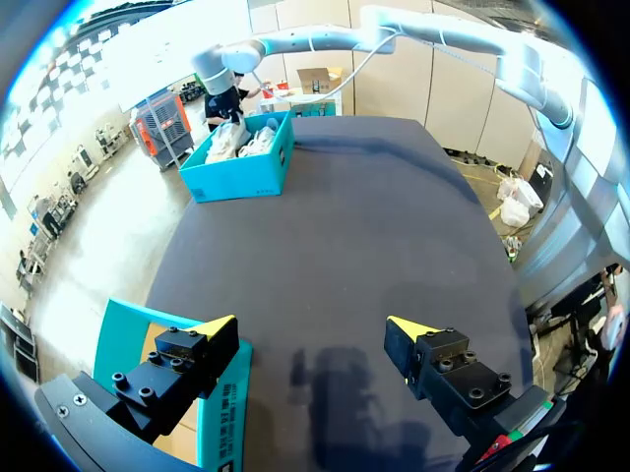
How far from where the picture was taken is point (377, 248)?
1.472ft

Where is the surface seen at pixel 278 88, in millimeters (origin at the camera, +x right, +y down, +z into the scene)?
(-358, -1568, 1707)

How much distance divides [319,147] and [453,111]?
2056 mm

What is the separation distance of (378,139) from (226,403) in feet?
3.109

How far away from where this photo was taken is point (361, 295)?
387 mm

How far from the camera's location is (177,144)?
247.1 centimetres

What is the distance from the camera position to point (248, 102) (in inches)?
76.80

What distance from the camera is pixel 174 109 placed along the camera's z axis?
2.119 metres

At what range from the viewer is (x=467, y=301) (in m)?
0.343

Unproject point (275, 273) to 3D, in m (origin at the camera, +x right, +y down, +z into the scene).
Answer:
(-0.080, 0.070, 0.434)

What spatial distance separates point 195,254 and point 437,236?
2.036 feet

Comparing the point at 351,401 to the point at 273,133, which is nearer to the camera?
the point at 351,401

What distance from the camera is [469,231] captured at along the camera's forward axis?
0.449 m

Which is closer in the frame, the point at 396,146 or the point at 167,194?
the point at 396,146

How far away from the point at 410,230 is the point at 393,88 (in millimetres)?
2035

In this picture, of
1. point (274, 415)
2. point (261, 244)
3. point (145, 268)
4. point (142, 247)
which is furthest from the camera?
point (142, 247)

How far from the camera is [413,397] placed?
253 mm

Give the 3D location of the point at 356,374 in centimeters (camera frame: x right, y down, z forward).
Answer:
(7.5, 22.8, 29.8)

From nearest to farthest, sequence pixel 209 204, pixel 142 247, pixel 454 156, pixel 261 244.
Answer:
pixel 261 244, pixel 209 204, pixel 142 247, pixel 454 156

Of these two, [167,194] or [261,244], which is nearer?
[261,244]

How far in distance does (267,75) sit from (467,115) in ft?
7.804

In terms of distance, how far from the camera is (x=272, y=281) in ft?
1.387

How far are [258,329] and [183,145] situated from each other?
3.425m
